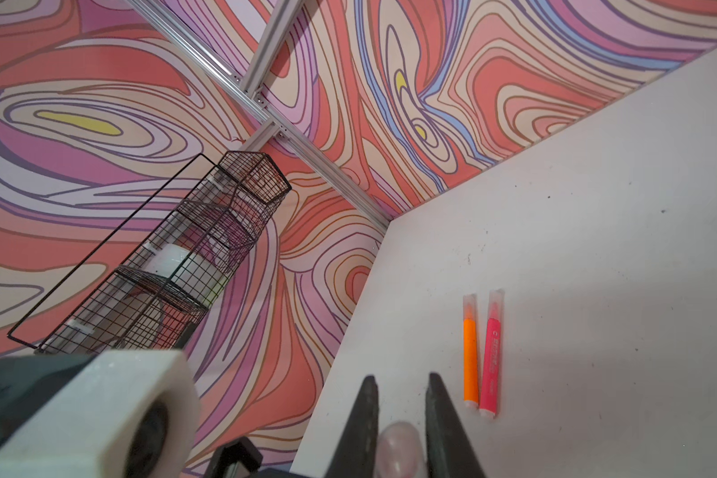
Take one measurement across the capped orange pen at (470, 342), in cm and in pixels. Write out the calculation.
Real size ~ 12.8 cm
Endpoints: (470, 294), (471, 402)
Size in the image = sqrt((471 - 470)**2 + (402 - 294)**2) = 108 px
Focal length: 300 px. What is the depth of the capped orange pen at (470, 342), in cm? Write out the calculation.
Depth = focal length * real size / size in the image = 300 * 12.8 / 108 = 35.6 cm
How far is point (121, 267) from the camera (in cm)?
47.3
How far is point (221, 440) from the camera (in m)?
0.511
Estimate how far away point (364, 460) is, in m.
0.063
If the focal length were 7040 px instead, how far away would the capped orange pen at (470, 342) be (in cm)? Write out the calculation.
Depth = focal length * real size / size in the image = 7040 * 12.8 / 108 = 834.4 cm
